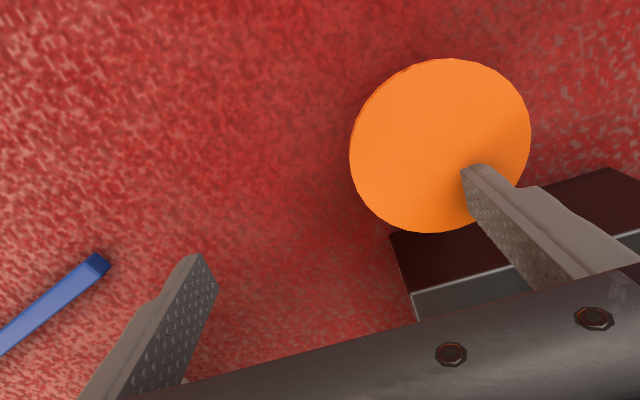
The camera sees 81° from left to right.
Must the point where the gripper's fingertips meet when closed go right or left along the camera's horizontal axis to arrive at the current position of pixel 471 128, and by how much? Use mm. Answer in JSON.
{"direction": "right", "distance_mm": 51}

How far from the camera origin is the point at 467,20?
0.182 meters

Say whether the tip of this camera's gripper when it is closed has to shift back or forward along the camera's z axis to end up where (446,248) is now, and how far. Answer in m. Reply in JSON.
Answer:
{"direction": "forward", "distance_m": 0.040}

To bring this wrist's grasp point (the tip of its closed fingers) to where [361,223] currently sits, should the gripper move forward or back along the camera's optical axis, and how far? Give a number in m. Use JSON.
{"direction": "forward", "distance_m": 0.071}

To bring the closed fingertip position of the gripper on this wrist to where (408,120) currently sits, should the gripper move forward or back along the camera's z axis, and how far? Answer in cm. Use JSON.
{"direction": "back", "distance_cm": 1.9}

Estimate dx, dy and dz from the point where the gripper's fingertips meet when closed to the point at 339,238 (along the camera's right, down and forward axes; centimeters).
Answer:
(0.8, 1.0, 7.5)

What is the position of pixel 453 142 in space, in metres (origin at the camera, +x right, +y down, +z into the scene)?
(0.050, -0.022, 0.140)

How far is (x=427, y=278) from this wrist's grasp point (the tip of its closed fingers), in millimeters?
58

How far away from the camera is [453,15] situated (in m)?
0.181

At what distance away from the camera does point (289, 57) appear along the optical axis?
0.189 metres

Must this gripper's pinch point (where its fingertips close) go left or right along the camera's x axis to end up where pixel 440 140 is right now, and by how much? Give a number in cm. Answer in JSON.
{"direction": "right", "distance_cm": 4.0}

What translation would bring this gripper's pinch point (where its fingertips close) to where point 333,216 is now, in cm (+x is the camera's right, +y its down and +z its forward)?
(0.4, -0.4, 6.9)

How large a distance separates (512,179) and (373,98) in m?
0.064

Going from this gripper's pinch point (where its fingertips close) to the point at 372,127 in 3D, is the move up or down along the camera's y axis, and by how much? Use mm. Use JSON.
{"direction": "up", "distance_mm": 40}

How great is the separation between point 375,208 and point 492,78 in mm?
63

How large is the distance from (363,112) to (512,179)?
0.065 m

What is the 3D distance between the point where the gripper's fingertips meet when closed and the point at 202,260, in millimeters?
56

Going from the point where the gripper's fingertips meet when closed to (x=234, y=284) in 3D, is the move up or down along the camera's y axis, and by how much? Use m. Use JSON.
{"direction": "down", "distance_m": 0.042}

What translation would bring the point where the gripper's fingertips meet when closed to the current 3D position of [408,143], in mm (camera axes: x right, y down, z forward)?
(29, -35, -16)

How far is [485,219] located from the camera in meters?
0.129
